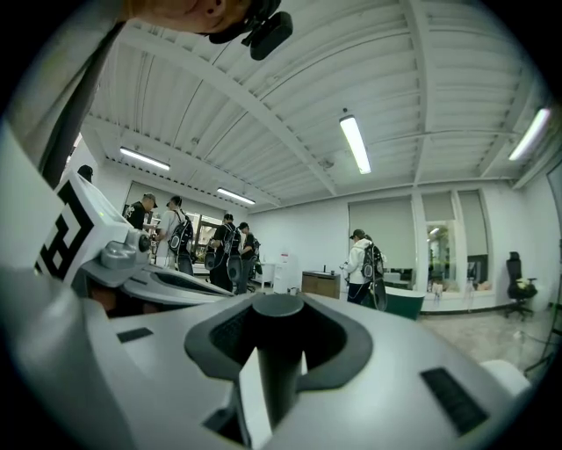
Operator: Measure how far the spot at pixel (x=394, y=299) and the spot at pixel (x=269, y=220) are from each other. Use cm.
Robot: 423.1 cm or so.
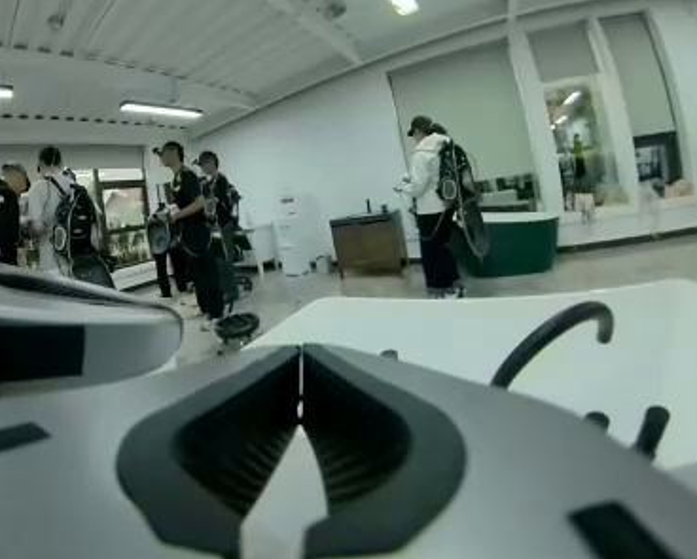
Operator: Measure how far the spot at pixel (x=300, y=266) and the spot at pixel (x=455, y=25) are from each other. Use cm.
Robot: 366.9 cm or so.
